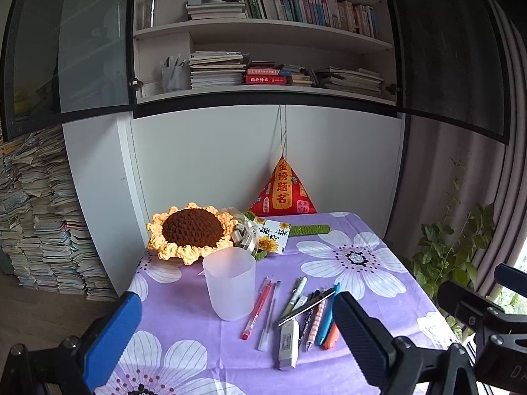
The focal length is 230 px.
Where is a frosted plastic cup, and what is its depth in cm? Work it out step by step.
Location: (229, 268)
Edges: (225, 248), (240, 317)
Span in the image = sqrt((240 - 225)**2 + (317 - 248)**2) = 71 px
Physical span ~ 11.3 cm
Depth = focal length * physical span / span in the image = 230 * 11.3 / 71 = 36.6 cm
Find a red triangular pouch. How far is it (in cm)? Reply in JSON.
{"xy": [282, 196], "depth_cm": 67.3}
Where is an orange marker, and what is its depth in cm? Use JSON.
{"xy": [332, 336], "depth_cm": 28.5}
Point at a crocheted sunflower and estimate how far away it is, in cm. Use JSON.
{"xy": [190, 233], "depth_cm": 45.2}
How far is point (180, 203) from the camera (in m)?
0.809
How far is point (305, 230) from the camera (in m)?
0.535
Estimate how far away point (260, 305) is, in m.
0.360
